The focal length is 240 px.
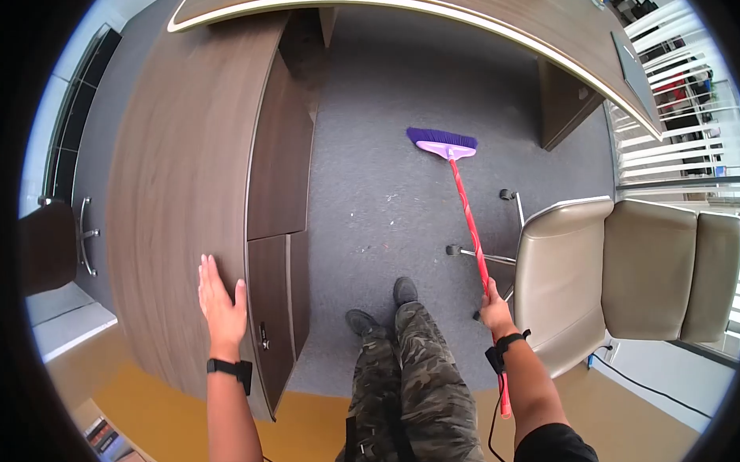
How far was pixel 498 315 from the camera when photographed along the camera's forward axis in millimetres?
468

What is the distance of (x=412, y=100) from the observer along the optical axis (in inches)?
42.37

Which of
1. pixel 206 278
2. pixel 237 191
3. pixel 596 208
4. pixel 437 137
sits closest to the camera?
pixel 206 278

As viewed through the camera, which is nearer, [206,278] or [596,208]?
[206,278]

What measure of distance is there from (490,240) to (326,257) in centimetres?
77.6

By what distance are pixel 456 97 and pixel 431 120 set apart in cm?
23.9

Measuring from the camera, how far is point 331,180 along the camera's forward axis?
1.045 meters

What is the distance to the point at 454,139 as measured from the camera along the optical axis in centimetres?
101.7

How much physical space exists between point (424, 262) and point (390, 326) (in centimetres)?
33.7

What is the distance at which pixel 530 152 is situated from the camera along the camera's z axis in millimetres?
1079

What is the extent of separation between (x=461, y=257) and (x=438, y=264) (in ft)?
0.389

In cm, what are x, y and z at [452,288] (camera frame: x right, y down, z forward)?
(39.2, 27.9, 110.3)

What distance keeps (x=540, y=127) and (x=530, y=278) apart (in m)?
1.064

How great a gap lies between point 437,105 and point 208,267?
117.9cm

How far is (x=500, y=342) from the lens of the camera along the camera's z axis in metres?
0.413

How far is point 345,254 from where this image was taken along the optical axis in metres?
1.054

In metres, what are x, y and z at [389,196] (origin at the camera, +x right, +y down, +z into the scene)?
(0.084, -0.150, 1.047)

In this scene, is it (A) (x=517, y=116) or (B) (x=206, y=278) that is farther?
(A) (x=517, y=116)

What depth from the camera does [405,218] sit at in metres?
1.066

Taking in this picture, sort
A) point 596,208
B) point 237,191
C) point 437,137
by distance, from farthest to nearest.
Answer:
1. point 437,137
2. point 596,208
3. point 237,191

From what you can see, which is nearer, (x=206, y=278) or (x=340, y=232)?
(x=206, y=278)

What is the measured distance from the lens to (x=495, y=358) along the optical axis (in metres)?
0.426

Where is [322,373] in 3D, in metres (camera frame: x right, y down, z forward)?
(-0.256, 0.718, 1.068)
